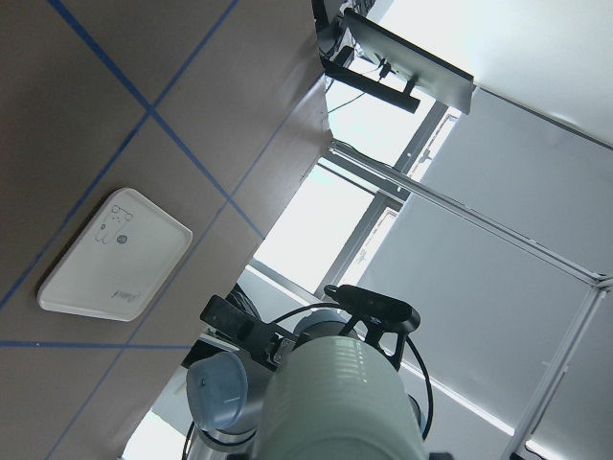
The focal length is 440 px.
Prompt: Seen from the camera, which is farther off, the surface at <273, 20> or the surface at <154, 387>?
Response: surface at <154, 387>

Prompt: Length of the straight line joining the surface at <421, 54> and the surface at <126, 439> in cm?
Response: 127.6

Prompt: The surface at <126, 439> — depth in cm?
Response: 127.4

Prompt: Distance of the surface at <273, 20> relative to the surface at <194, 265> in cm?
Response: 56.8

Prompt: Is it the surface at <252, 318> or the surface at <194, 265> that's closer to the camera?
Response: surface at <252, 318>

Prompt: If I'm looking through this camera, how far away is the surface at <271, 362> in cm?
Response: 36.2

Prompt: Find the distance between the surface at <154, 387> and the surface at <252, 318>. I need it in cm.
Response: 103.3

